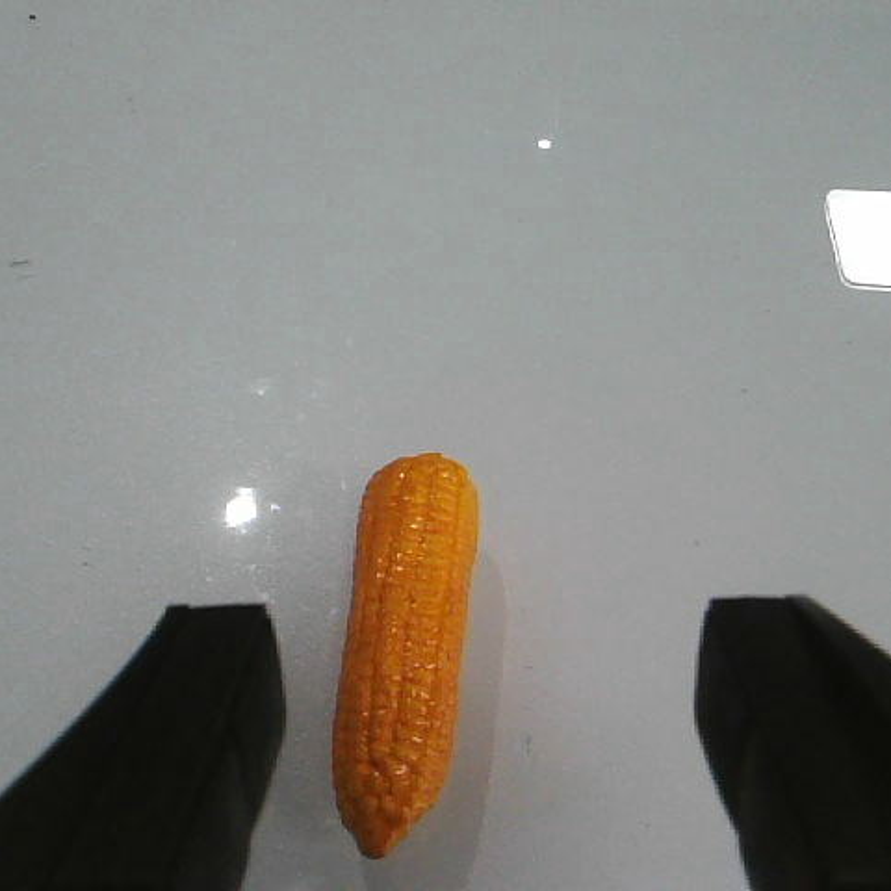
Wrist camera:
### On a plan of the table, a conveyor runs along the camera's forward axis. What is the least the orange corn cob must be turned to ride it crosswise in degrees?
86

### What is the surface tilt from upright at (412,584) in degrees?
82

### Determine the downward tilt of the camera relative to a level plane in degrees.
55

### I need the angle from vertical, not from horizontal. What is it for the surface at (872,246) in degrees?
89

